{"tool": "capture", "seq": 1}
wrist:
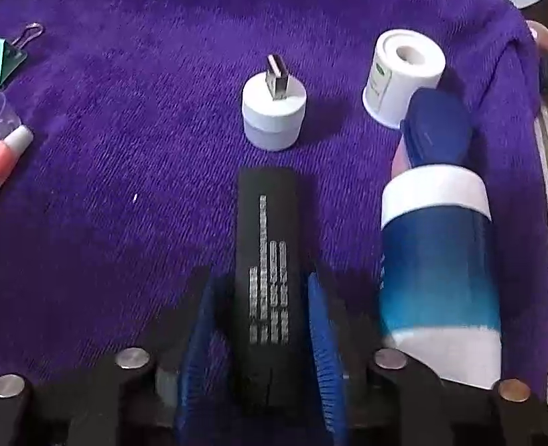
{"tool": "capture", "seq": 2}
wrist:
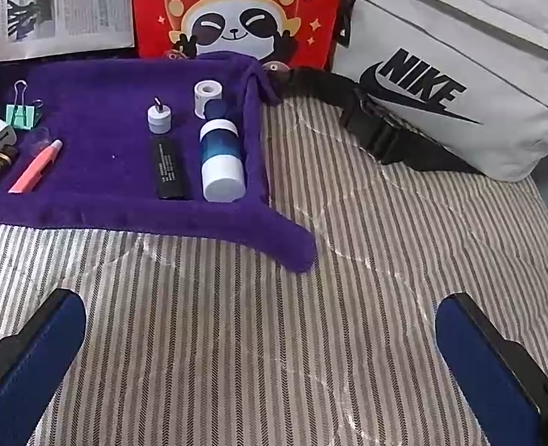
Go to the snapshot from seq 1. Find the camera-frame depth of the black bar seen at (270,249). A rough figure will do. Somewhere near 128 millimetres.
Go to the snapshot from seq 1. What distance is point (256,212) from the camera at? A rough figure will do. Somewhere near 134 millimetres.
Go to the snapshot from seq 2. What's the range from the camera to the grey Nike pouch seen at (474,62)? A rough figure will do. Around 341 millimetres.
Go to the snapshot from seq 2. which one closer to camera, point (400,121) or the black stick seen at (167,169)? Looks like the black stick seen at (167,169).
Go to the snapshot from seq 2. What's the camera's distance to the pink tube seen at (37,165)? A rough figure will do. Depth: 346 millimetres.
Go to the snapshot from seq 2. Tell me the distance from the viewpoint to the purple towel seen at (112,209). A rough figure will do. I'd estimate 305 millimetres.
